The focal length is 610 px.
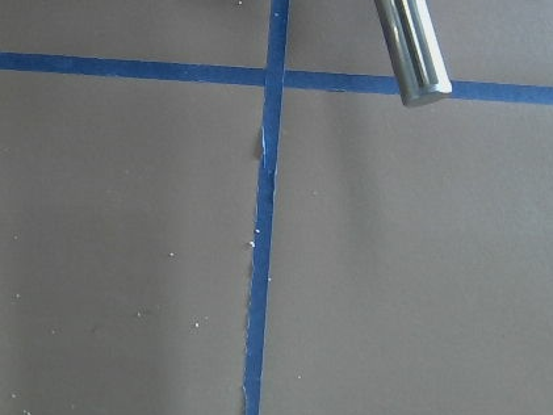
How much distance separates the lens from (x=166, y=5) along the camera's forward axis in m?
0.339

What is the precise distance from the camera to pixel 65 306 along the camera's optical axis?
34.8 centimetres

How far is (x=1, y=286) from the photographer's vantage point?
13.58 inches

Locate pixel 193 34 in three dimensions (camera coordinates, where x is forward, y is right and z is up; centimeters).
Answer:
(34.1, -4.7, 9.9)

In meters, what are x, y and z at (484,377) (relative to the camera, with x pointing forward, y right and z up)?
(0.367, 0.119, -0.098)

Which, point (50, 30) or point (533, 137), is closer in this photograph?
point (50, 30)

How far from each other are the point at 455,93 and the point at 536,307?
132 mm

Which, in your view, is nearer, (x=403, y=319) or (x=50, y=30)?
(x=50, y=30)

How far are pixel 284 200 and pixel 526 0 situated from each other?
0.180 metres

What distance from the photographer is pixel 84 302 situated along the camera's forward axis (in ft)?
1.144

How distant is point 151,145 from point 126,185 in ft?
0.091

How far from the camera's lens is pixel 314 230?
0.354m

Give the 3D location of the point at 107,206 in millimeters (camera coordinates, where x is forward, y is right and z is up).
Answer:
(345, -98, 0)

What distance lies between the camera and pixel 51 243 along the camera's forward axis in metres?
0.345

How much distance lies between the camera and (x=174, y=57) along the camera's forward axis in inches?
13.43

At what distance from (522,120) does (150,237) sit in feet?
0.736

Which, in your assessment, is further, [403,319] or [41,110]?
[403,319]

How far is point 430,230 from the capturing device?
359mm

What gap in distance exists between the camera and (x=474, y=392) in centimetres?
36.8

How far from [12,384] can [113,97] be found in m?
0.176

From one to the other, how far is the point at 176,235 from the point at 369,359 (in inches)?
5.20
